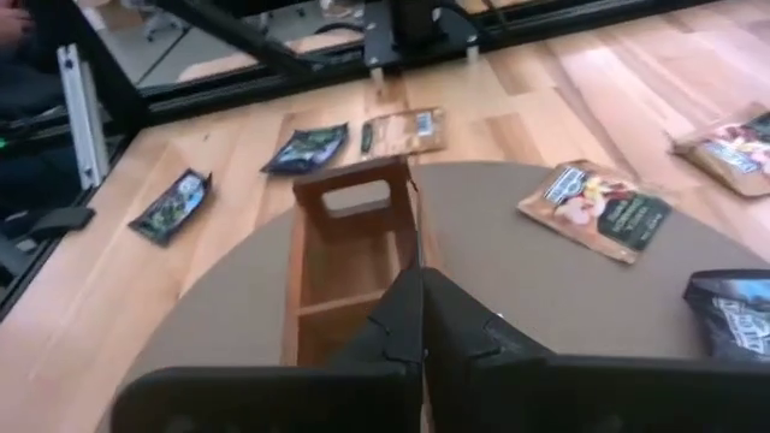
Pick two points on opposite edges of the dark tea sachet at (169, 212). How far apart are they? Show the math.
Real size ≈ 7.2 cm
Edge pixels: (145, 236), (206, 176)
Size in pixels = √((206 − 145)² + (236 − 176)²) = 86 px
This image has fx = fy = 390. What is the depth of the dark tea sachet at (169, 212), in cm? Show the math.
Depth = focal length × real size / size in pixels = 390 × 7.2 / 86 = 32.7 cm
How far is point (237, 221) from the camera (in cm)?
32.0
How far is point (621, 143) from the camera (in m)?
0.290
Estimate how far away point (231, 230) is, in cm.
31.4
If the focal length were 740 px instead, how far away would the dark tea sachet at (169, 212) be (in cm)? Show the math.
Depth = focal length × real size / size in pixels = 740 × 7.2 / 86 = 62.0 cm
